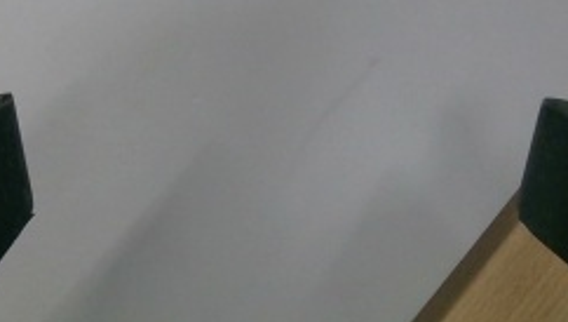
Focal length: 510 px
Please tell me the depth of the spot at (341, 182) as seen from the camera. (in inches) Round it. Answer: 5 in
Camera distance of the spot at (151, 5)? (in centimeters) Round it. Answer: 15 cm
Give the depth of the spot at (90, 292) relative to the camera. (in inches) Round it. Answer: 5 in
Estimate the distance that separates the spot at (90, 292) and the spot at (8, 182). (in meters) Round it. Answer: 0.04 m
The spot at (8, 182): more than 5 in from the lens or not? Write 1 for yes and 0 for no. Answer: 0
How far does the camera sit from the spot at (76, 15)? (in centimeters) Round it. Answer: 15 cm
